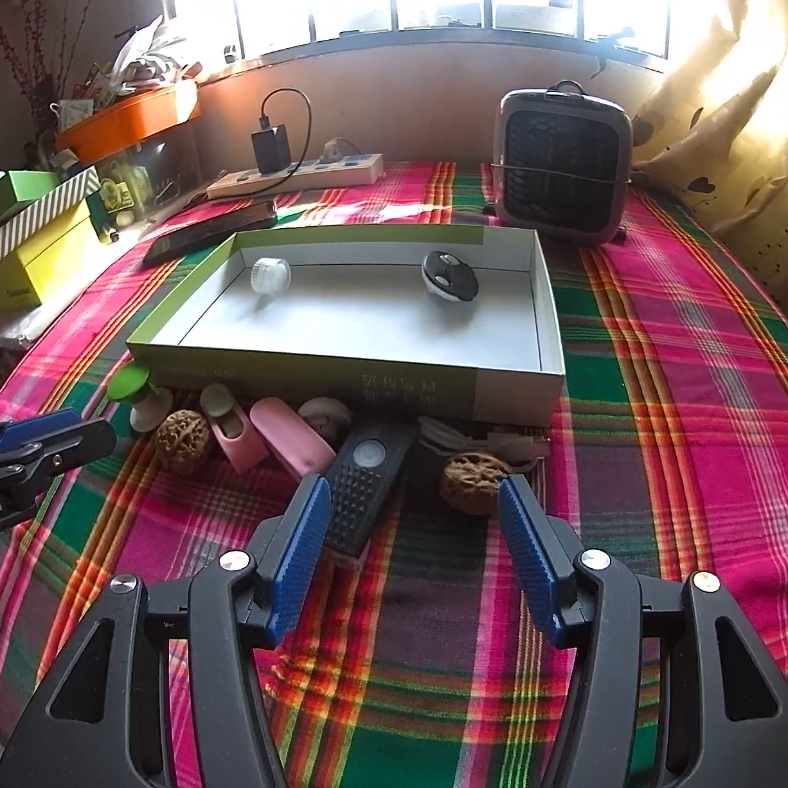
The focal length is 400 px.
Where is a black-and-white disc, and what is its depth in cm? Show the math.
Location: (449, 276)
Edge pixels: (421, 264), (478, 292)
Apparent size = sqrt((478 - 421)^2 + (292 - 264)^2) = 64 px
Real size: about 4.1 cm
Depth = focal length * real size / apparent size = 400 * 4.1 / 64 = 25.6 cm
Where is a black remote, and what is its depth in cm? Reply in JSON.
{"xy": [364, 486], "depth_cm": 14.4}
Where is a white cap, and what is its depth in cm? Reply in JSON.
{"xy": [270, 274], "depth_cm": 26.2}
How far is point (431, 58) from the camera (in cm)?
44.2
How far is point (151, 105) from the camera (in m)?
0.397
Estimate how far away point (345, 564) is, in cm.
13.5
